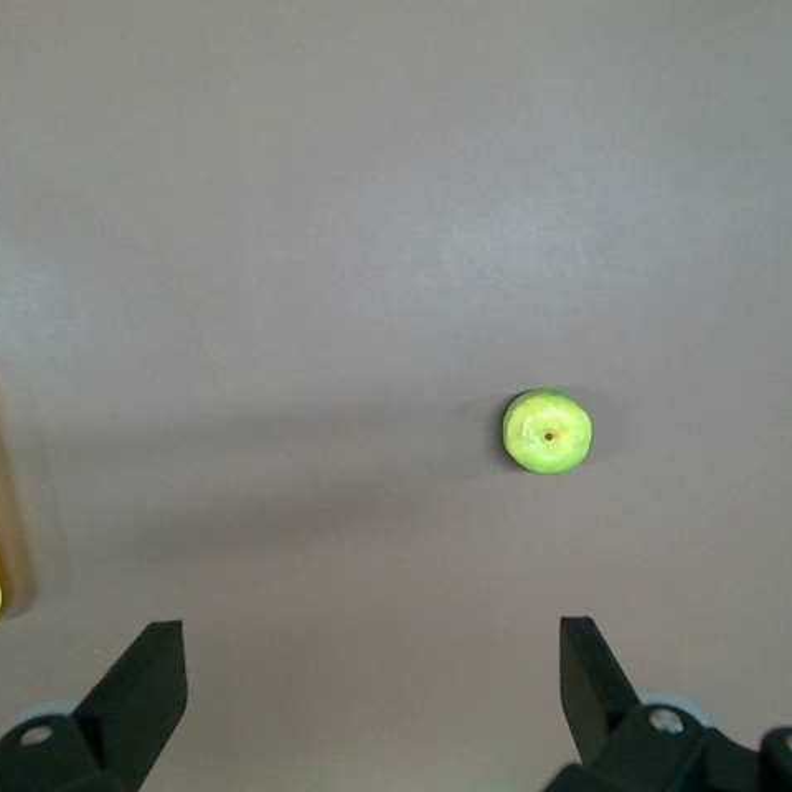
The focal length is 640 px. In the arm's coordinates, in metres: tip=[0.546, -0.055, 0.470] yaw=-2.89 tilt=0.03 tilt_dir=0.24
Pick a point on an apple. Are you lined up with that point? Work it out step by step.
Apple: at (546, 429)
Going straight down, the gripper lands at: (411, 403)
Gap right in the image: about 0.122 m
Gap up in the image: about -0.018 m
Image right, in the arm's axes = (cos(yaw), sin(yaw)) = (cos(-2.89), sin(-2.89)) = (-0.969, -0.249)
Image up, in the arm's axes = (-sin(yaw), cos(yaw)) = (0.249, -0.969)
Move = gap right * image right + gap up * image up = 0.122 * (-0.969, -0.249) + (-0.018) * (0.249, -0.969) = (-0.123, -0.013) m
Target = tip + move = (0.546, -0.055) + (-0.123, -0.013) = (0.423, -0.068) m
Distance to move = sqrt((-0.123)^2 + (-0.013)^2) = 0.124 m
Lined up (within 0.02 m)? 0.124 >= 0.02, so no
